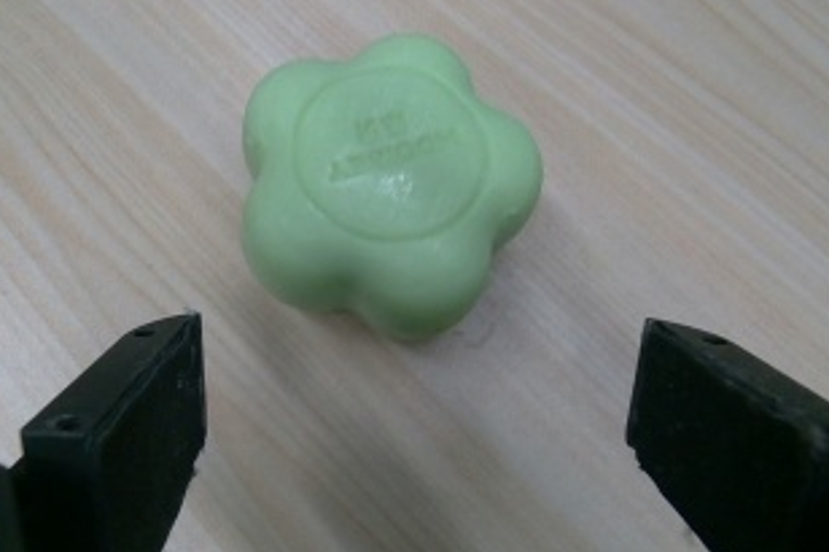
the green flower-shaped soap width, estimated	5.9 centimetres.
